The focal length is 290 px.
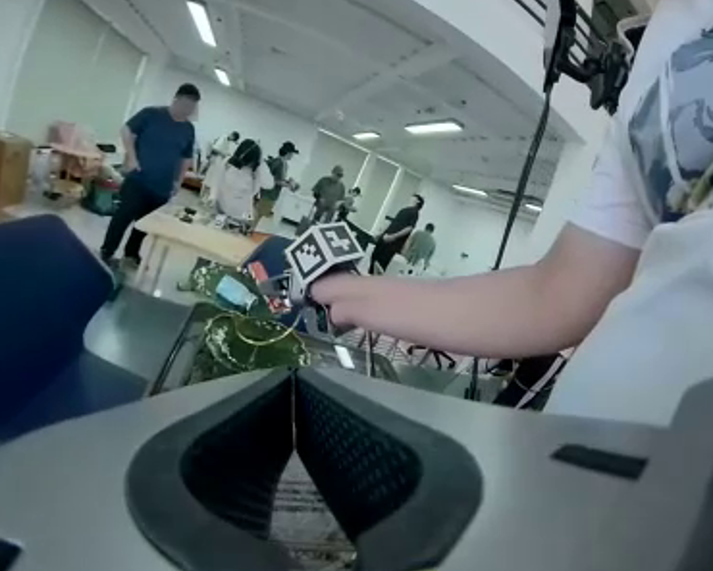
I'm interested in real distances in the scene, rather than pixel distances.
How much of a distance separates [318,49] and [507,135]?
266.8cm

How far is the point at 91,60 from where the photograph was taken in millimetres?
2211

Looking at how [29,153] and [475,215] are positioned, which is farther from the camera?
[475,215]

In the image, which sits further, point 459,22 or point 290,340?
point 459,22

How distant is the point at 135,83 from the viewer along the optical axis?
3.54 m

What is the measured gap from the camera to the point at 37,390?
406mm

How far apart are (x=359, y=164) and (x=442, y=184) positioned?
58.92 inches

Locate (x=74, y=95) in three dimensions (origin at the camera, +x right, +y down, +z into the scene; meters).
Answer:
(-3.821, -2.516, 2.251)

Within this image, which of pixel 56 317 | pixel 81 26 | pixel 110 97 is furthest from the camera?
pixel 110 97

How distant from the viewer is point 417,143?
441.4 centimetres

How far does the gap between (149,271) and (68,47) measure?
3.21 metres

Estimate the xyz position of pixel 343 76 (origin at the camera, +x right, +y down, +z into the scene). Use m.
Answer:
(-0.054, -2.841, 3.382)

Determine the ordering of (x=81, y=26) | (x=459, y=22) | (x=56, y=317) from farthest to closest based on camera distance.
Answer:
(x=81, y=26)
(x=459, y=22)
(x=56, y=317)

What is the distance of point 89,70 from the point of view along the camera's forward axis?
2.29 meters

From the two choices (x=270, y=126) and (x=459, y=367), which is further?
(x=270, y=126)

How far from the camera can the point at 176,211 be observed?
1848 millimetres

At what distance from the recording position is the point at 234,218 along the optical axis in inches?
81.96

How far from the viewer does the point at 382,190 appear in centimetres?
483.2

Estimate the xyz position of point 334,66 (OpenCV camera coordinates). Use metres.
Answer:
(-0.170, -2.846, 3.169)

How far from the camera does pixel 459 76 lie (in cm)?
246.3

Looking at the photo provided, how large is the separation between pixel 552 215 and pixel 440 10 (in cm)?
196.8

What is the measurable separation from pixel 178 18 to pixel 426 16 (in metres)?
3.74

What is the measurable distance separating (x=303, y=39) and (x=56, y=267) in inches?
141.68
